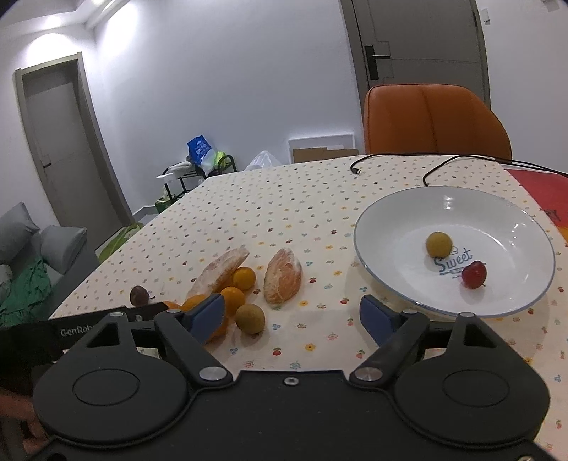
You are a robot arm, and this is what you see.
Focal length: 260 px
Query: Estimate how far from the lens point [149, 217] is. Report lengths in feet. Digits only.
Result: 8.2
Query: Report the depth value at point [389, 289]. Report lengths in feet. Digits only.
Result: 0.6
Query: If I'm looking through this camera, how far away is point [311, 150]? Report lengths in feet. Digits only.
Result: 5.6
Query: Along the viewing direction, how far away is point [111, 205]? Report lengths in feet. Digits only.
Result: 7.6
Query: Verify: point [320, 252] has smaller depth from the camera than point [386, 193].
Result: yes
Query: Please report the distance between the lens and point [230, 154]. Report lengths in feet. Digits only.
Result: 6.3
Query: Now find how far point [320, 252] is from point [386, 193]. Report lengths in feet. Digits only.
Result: 0.5
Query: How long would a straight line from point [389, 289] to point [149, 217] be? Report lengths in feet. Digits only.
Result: 9.2
